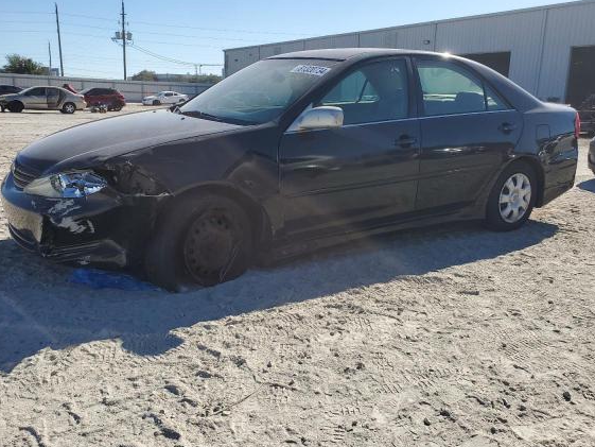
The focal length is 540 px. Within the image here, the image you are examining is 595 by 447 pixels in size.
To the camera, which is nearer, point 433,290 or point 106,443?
point 106,443

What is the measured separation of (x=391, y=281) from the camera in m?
3.82

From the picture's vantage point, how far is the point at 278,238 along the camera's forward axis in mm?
3732

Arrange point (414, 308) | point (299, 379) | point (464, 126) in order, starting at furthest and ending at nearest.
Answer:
point (464, 126) → point (414, 308) → point (299, 379)

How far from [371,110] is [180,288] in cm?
197

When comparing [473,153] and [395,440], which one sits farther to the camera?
[473,153]

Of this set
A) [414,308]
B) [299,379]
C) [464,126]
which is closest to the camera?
[299,379]

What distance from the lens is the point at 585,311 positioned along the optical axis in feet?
11.2

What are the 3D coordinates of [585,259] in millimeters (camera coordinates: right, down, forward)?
(2357, 294, 4417)

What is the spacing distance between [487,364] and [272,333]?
1138 millimetres

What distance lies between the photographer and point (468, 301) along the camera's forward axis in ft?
11.6

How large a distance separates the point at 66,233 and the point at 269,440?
5.98ft

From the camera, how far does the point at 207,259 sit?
3.53m

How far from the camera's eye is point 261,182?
3.58 meters

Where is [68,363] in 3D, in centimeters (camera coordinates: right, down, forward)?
(-111, 68, 262)

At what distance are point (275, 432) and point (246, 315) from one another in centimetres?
110

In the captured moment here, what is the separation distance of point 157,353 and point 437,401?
1.39m

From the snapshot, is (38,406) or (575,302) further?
(575,302)

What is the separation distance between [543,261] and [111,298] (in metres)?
3.30

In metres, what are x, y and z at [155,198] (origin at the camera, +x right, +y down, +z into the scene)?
(-0.86, -0.15, 3.24)

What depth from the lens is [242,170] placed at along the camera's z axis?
350cm

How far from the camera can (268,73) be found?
4.45m

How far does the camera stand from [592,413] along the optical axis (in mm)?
2373
